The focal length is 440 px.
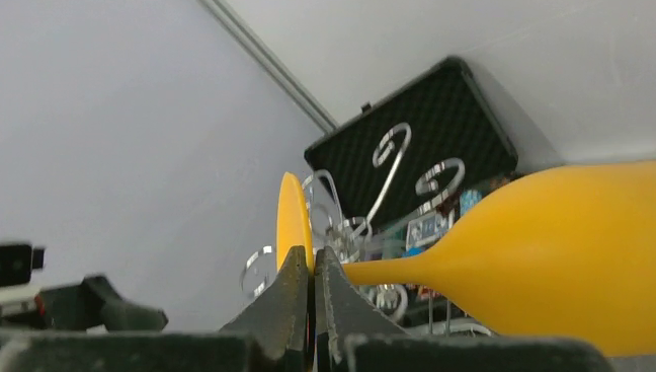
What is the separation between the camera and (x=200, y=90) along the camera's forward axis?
0.861 metres

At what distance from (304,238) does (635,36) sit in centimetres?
59.0

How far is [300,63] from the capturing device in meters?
0.926

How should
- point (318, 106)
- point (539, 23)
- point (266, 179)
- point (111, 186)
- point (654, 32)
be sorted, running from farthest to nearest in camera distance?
point (318, 106) > point (266, 179) > point (111, 186) > point (539, 23) > point (654, 32)

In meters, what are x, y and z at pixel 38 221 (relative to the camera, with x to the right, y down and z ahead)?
(-0.466, 0.057, 0.688)

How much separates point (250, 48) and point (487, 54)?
0.476 m

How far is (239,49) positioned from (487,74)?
0.496 metres

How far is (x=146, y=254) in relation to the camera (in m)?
0.777

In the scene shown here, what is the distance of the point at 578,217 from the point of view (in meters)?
0.156

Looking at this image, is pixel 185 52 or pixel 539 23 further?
pixel 185 52

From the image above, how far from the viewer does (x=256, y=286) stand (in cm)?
89.0

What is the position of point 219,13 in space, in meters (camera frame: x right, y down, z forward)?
(-0.217, -0.341, 0.876)

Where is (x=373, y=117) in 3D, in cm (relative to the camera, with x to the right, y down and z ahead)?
(7.7, -11.8, 76.4)

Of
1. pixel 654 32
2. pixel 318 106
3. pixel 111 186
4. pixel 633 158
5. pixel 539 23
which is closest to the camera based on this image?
pixel 654 32

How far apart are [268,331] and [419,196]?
0.747 meters

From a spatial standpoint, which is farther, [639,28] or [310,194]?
[310,194]

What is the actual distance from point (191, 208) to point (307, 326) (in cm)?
78.6

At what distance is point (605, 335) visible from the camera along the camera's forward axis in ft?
0.507

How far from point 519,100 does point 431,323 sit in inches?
14.82

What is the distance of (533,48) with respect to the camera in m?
0.627

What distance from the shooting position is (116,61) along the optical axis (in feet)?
2.551

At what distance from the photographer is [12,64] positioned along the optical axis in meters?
0.689
